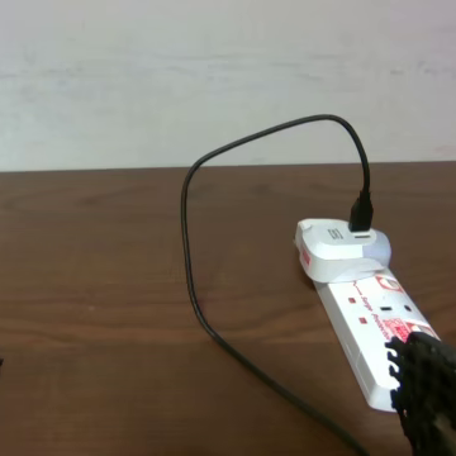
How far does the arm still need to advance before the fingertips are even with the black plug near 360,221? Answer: approx. 0.241 m
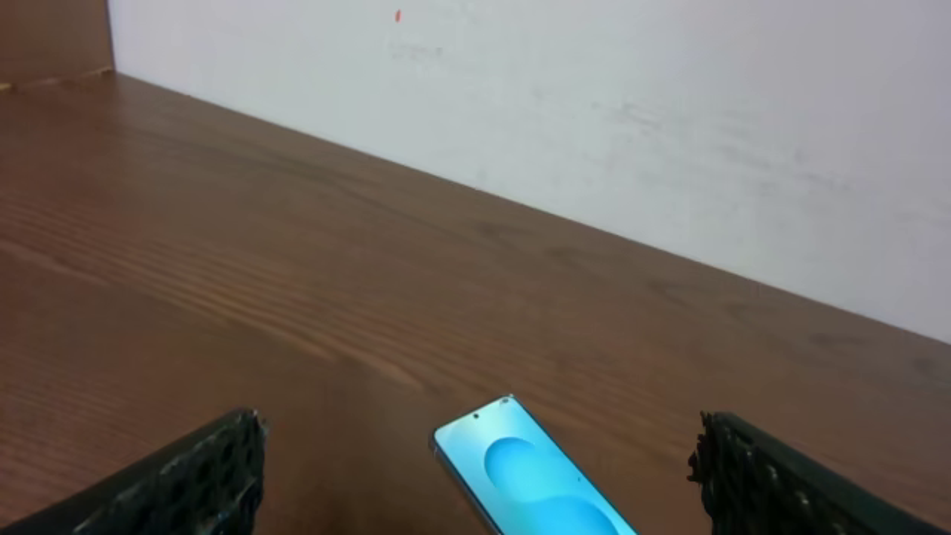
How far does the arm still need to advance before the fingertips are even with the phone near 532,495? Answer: approx. 0.113 m
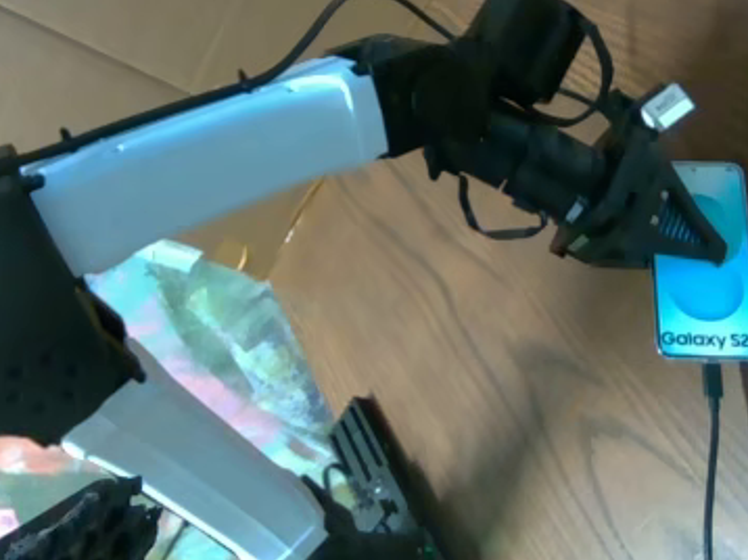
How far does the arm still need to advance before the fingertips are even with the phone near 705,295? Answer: approx. 0.333 m
